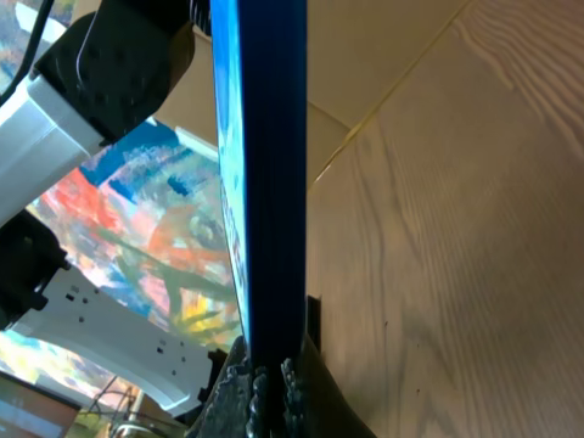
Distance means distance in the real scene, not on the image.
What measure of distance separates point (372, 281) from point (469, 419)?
22.5 cm

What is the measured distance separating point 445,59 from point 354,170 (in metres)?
0.236

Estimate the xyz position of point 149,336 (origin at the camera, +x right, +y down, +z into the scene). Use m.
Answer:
(-0.148, 0.122, 0.399)

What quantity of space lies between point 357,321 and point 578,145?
304 mm

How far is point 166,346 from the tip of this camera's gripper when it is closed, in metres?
0.351

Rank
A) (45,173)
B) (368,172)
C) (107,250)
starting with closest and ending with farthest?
(45,173), (368,172), (107,250)

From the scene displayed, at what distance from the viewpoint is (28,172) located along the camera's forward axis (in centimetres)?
23.7

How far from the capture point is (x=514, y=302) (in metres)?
0.344

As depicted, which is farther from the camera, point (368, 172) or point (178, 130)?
point (178, 130)

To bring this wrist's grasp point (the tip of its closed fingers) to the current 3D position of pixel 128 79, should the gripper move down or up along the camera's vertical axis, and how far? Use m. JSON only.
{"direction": "up", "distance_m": 0.107}

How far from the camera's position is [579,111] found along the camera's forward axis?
380 mm

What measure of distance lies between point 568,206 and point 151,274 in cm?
106.3

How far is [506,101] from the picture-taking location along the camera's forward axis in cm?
47.2

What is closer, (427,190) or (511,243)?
(511,243)

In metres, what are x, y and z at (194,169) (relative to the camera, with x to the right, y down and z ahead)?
(-0.234, -0.117, 0.926)

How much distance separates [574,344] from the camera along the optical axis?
28.9 centimetres

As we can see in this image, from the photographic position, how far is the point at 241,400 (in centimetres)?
6.5

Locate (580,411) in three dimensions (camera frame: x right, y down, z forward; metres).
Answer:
(0.184, 0.124, 0.267)

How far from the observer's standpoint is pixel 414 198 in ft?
1.773

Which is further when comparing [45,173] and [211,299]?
[211,299]

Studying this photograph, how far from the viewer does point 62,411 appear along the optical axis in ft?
4.564

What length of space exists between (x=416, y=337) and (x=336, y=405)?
38.8 cm

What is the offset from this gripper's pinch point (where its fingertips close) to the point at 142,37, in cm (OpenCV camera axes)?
(-6.6, -12.5, 9.5)

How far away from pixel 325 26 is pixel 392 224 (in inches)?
15.77

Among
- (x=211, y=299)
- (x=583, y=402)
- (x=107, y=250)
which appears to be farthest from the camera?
(x=211, y=299)

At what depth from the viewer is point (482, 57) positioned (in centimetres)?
56.0

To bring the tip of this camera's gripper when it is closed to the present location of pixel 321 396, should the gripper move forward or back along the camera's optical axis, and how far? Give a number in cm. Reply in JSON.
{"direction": "back", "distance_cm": 3.0}
